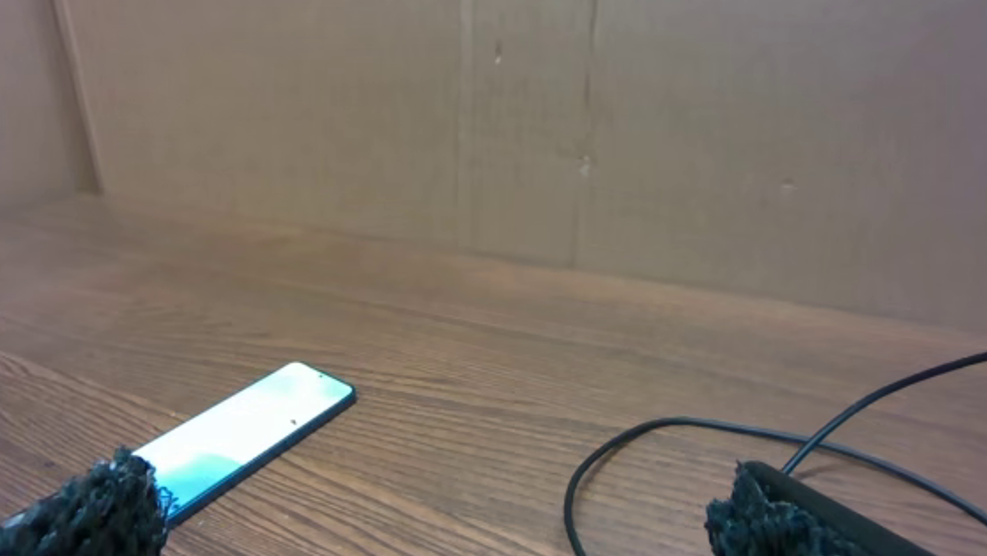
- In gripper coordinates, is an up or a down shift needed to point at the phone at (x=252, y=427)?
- The gripper should go down.
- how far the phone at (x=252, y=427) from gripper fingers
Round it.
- I estimate 34 centimetres.
